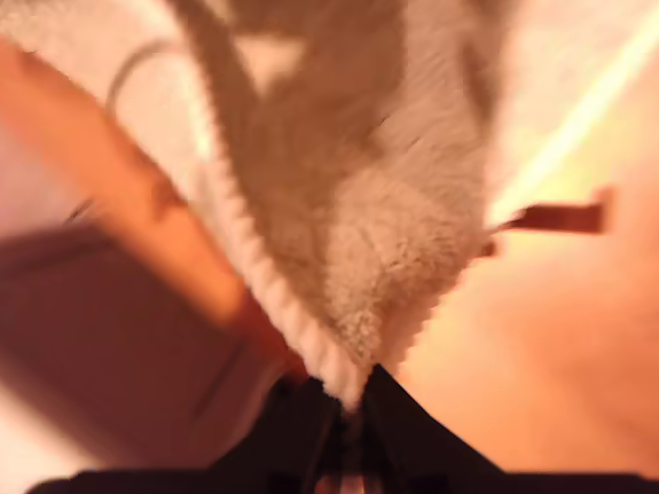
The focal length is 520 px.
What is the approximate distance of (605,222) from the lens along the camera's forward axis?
8.03 inches

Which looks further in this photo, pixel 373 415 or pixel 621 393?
pixel 621 393

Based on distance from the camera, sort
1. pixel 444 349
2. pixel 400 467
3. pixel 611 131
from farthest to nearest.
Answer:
pixel 444 349
pixel 611 131
pixel 400 467

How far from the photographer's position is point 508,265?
0.708 ft

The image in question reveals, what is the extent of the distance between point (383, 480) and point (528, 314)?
150 mm

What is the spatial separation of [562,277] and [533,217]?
0.028 meters

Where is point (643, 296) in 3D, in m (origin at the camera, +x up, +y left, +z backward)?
(-0.020, -0.126, -0.208)

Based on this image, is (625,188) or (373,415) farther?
(625,188)

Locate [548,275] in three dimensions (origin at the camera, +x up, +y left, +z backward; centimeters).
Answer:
(-1.2, -9.0, -21.4)

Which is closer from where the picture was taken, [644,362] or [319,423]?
[319,423]

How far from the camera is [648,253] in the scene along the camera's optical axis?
8.02 inches

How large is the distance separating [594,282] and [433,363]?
2.98 inches

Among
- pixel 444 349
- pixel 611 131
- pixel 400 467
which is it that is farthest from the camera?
pixel 444 349

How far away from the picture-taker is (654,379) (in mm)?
216

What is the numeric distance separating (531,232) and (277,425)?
154 mm

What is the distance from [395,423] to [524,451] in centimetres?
17.5

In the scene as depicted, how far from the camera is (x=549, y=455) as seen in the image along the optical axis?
234 mm

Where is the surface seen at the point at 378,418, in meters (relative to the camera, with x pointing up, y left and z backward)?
(-0.031, -0.009, -0.094)

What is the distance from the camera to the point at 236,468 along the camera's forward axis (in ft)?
0.256

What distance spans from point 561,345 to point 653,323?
3.7 cm

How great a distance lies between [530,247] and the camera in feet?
0.696

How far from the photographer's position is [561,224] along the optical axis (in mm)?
207

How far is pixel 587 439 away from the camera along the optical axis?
0.228 metres
